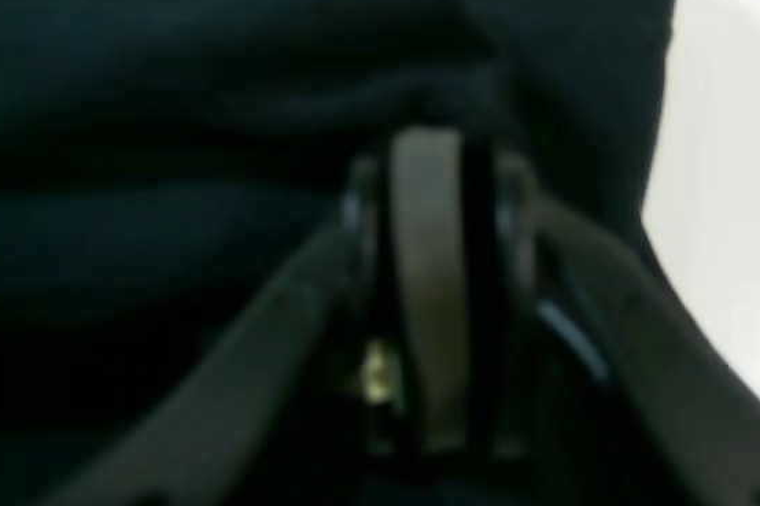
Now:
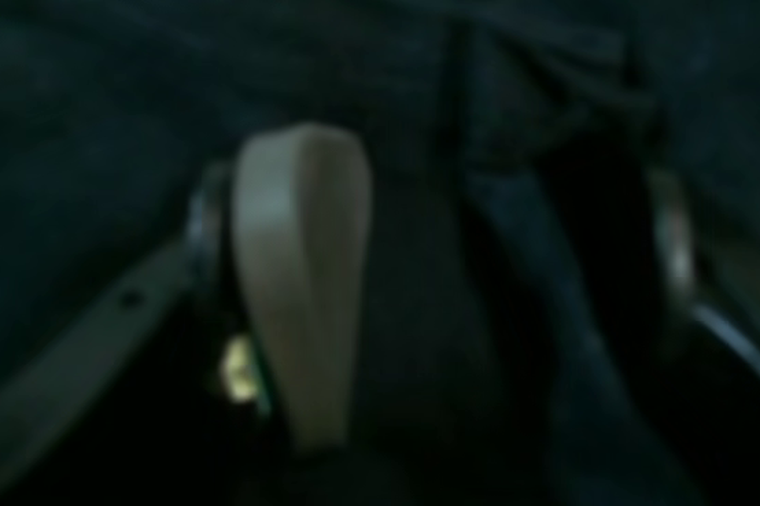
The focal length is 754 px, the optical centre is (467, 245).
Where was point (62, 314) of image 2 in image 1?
[174, 373]
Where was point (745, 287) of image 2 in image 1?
on the gripper
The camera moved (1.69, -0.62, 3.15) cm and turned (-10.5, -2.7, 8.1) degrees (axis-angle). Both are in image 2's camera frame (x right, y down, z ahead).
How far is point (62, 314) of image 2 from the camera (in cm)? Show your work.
Same point in image 1: (174, 373)
Lens distortion: small
Corrected for the turn = (174, 373) rotated by (10.5, 2.7, -8.1) degrees = (230, 269)
Disparity in x = 230 - 62 = 168 px
Pixels from centre = 230 - 467 = -237 px
Depth = (focal length * move right - pixels from centre * move ahead) / disparity = (754 * 1.69 - (-237) * 3.15) / 168 = (1274.26 - (-746.55)) / 168 = 2020.81 / 168 = 12.0 cm
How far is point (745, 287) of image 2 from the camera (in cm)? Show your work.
Same point in image 1: it moves with the camera, so can't triangulate
Estimated depth ~ 8.2 cm
